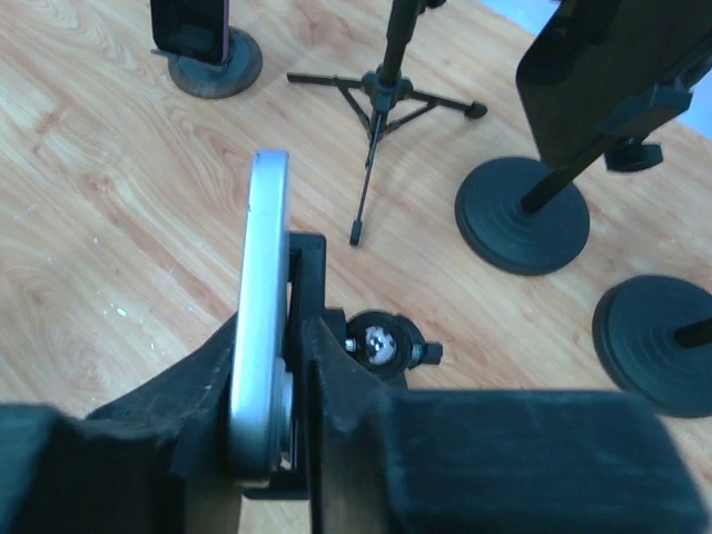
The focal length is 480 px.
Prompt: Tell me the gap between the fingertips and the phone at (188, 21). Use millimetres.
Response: 343

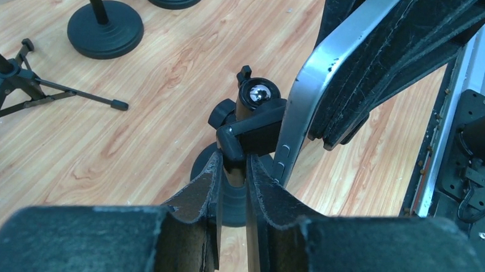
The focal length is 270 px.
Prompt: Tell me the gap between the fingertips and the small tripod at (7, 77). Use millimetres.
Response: 297

